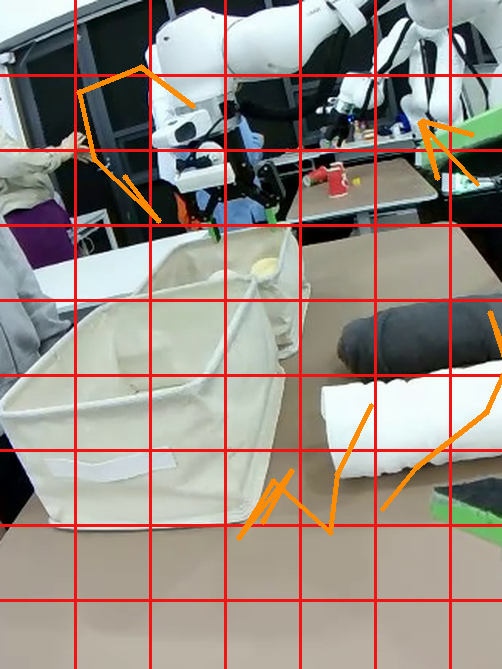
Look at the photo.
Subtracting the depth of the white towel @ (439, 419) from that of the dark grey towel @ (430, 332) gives 145 millimeters.
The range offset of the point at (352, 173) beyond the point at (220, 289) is 2212 millimeters.
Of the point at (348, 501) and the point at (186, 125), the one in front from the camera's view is the point at (348, 501).
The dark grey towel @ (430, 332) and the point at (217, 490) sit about 283 millimeters from each other.
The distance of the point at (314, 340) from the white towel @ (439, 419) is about 353 millimeters.
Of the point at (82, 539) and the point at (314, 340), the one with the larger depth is the point at (314, 340).
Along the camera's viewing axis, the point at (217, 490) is 464 millimeters out.
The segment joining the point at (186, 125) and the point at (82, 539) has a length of 524 millimeters.
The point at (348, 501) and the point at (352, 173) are 2677 millimeters apart.
